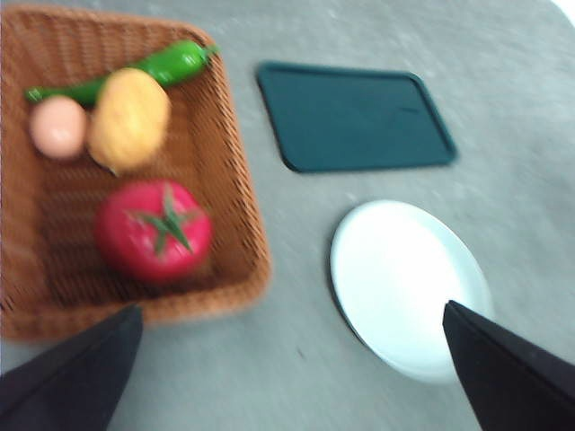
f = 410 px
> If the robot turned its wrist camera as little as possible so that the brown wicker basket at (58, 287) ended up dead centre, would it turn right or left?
Left.
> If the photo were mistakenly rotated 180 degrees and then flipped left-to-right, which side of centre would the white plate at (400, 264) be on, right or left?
Right.
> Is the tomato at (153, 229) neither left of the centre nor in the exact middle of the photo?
No.
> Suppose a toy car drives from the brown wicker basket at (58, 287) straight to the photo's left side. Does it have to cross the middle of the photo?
No.
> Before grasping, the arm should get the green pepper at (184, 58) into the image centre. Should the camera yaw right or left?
Left.
